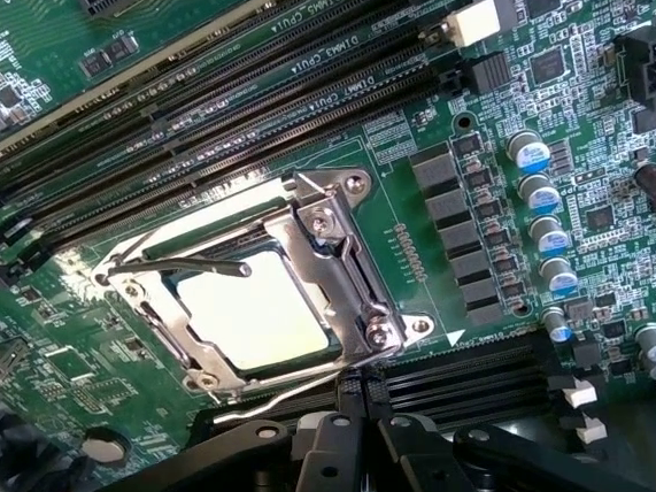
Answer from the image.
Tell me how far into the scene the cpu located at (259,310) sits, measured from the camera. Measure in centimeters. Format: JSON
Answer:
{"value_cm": 14.7}
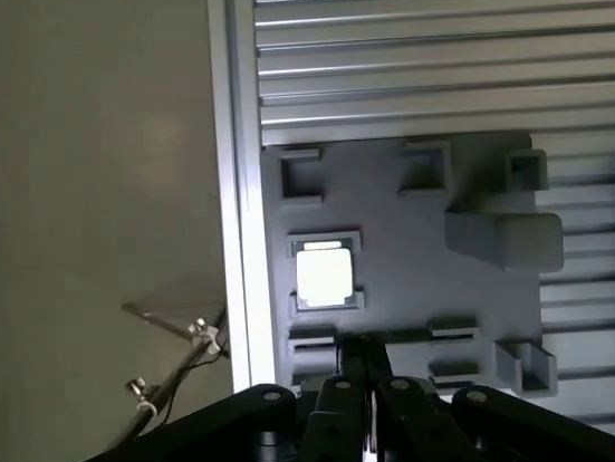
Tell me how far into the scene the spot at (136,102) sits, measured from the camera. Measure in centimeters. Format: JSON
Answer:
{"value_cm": 111.0}
